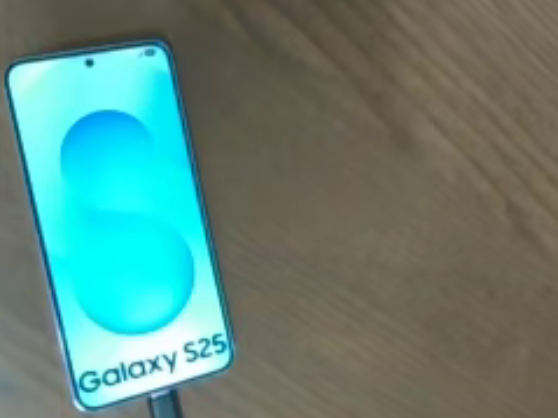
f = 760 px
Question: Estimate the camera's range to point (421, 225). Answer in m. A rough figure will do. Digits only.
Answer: 0.38

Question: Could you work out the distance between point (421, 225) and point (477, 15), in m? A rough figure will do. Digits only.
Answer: 0.12

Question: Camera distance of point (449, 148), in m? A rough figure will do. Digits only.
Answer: 0.39

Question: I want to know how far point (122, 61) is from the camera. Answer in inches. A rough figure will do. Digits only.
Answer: 12

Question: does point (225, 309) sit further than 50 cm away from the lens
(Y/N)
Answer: N

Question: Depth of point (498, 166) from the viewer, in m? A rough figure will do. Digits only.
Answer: 0.40

